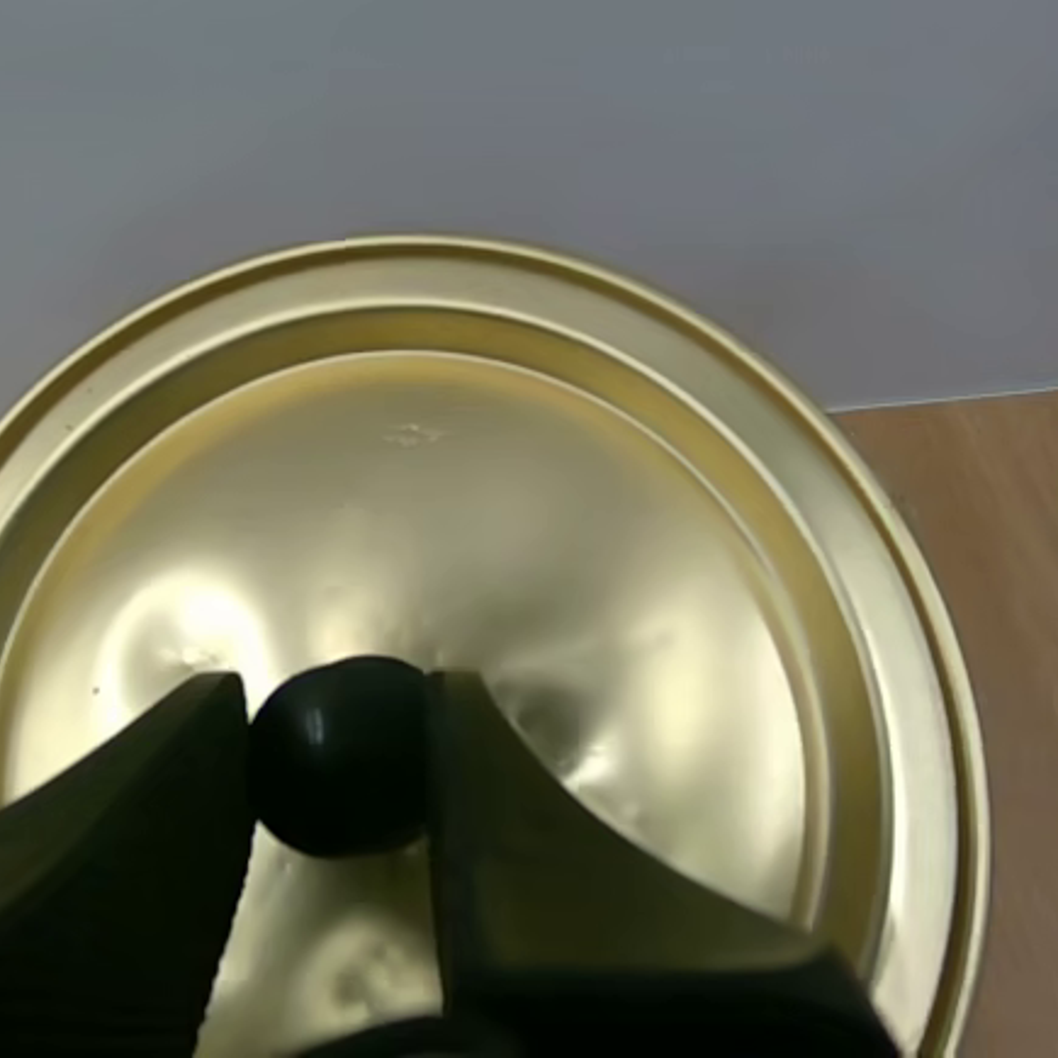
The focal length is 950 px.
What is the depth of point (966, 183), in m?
0.208
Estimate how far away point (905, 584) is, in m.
0.132
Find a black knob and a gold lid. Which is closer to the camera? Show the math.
Black knob: at (341, 760), depth ≈ 11.9 cm
Gold lid: at (448, 477), depth ≈ 15.0 cm
Compare the depths: 11.9 < 15.0
Closer to the camera: black knob
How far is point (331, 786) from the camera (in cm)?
11.9
